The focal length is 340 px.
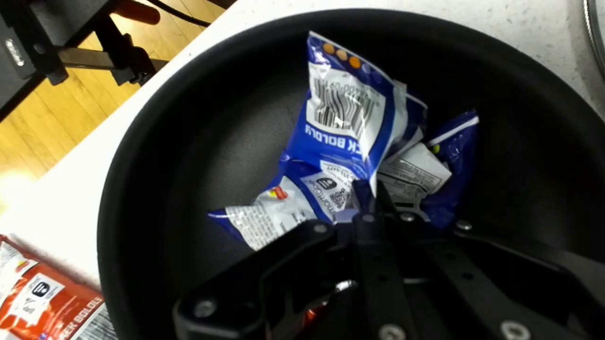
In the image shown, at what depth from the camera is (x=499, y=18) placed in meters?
0.189

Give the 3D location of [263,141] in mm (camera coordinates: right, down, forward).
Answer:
(-27, -16, 224)

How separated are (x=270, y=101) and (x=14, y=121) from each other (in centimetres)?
155.5

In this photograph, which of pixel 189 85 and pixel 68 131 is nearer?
pixel 189 85

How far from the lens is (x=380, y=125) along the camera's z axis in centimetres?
15.1

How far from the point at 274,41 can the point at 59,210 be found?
231mm

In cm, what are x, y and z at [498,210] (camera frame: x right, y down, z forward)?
(11.5, 2.6, 20.6)

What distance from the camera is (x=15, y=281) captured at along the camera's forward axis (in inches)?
10.21

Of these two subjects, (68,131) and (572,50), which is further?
(68,131)

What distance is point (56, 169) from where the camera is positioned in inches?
10.34

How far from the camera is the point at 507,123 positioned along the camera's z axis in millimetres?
183

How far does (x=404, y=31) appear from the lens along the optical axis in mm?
147

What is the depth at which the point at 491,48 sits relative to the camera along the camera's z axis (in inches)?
5.53

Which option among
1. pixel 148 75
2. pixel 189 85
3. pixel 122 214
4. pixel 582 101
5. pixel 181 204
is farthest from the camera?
pixel 148 75

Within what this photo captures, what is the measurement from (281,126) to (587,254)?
181mm

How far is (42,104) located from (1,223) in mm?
1258

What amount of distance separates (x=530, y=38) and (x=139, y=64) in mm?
341

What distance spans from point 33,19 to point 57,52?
0.089 ft

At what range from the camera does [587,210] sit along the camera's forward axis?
16.9cm

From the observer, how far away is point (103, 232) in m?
0.194

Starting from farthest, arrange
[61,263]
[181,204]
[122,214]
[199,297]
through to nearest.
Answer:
[61,263] > [181,204] > [122,214] > [199,297]

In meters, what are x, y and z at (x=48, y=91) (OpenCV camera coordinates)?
(-0.936, -0.271, 1.258)

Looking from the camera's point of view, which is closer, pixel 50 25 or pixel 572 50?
pixel 572 50
